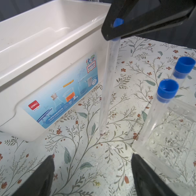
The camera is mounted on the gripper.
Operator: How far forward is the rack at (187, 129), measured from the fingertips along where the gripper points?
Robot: Approximately 11.5 cm
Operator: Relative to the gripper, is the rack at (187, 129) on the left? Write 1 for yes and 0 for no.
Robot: 0
